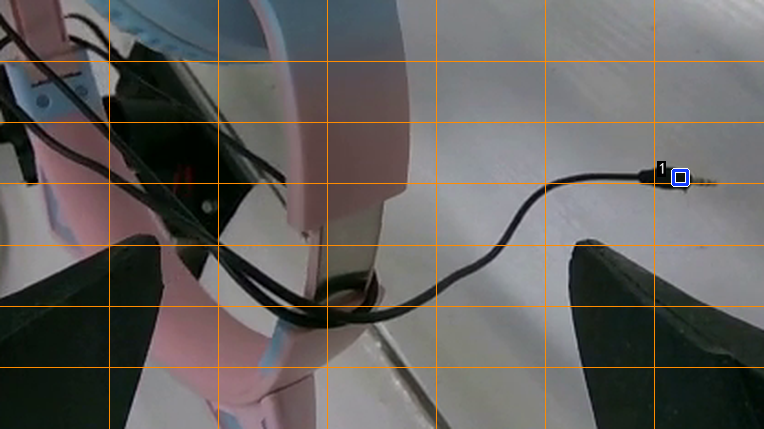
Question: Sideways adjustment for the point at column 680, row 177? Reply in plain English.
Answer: 14.4 centimetres right to line up with the point at column 680, row 177.

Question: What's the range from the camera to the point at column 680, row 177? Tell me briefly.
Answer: Roughly 34.4 centimetres.

